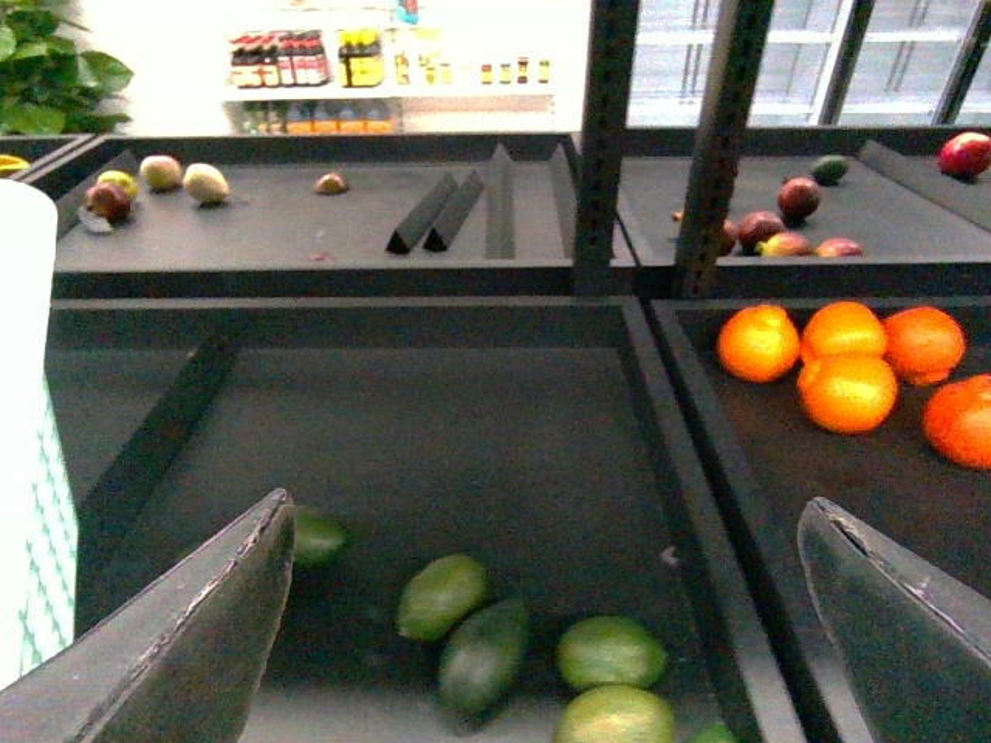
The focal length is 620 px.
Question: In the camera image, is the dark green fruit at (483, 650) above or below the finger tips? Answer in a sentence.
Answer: In the camera image, the dark green fruit at (483, 650) is below the finger tips.

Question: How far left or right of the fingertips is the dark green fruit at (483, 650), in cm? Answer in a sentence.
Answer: Relative to the jaws, the side-to-side position of the dark green fruit at (483, 650) is 1.8 cm left.

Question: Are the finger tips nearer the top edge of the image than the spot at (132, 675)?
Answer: Yes.

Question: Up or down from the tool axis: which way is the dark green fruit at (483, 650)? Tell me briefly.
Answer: You'd move down.

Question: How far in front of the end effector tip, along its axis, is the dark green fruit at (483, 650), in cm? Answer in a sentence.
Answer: Only counting the approach direction, the dark green fruit at (483, 650) is forward of the fingertip plane by 21.8 cm.

